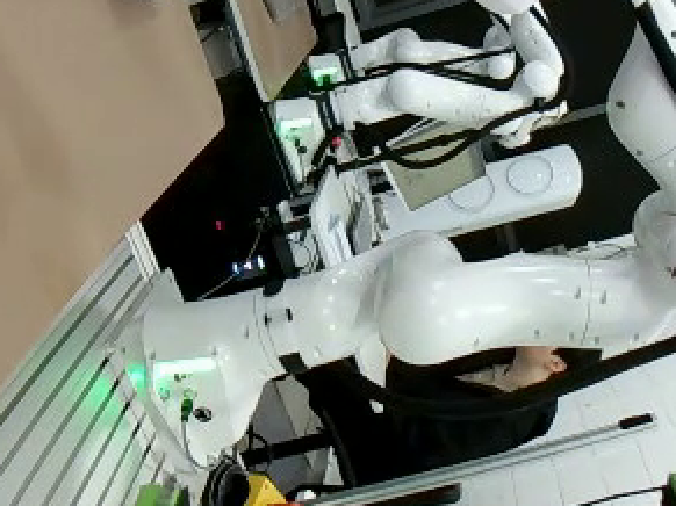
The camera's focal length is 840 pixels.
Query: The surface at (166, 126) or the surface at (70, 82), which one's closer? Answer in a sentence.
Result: I'd say the surface at (70, 82).
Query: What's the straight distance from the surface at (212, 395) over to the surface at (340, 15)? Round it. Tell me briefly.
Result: ~325 cm
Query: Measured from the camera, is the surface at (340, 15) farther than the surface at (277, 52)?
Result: Yep
